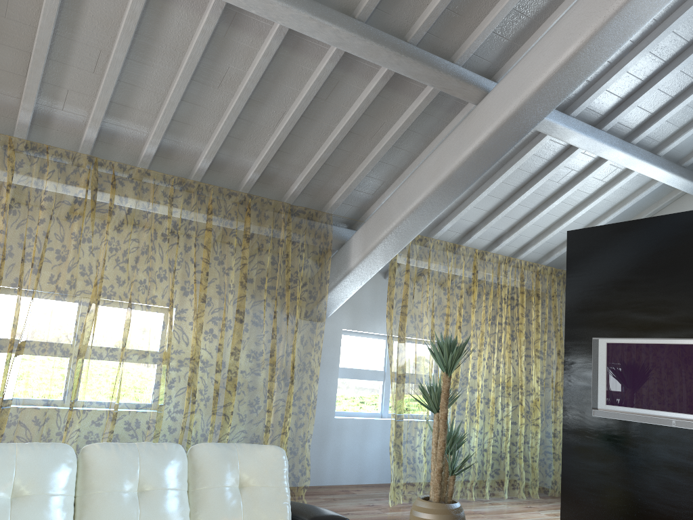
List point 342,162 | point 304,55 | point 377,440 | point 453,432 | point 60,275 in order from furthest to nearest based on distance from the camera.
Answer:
point 60,275, point 377,440, point 342,162, point 453,432, point 304,55

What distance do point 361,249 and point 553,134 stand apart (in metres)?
1.87

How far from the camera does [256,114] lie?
4505 millimetres

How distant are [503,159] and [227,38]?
273 cm

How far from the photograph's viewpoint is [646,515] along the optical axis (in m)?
4.46

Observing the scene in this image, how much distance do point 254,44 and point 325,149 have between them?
1112mm

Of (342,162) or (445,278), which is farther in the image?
(445,278)

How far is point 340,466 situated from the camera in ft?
20.5

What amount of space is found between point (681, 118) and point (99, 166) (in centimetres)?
851

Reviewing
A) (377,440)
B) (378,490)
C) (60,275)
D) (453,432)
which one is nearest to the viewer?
(453,432)

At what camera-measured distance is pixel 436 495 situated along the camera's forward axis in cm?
451

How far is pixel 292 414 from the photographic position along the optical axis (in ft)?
34.0

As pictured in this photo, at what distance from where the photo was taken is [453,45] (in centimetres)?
426

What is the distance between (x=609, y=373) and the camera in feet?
15.9

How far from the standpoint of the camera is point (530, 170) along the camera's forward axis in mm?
5647

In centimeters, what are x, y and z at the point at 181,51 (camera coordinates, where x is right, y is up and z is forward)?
(-109, 137, 394)

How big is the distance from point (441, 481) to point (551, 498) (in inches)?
104

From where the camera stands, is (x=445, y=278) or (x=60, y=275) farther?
(x=445, y=278)

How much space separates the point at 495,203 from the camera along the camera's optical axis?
600 centimetres

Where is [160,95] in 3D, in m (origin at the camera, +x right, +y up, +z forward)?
(-1.31, 1.16, 4.21)

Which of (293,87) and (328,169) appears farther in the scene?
(328,169)

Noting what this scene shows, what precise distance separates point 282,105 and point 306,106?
188mm

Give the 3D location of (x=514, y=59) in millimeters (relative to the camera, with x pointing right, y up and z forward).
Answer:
(1236, 1475, 4411)
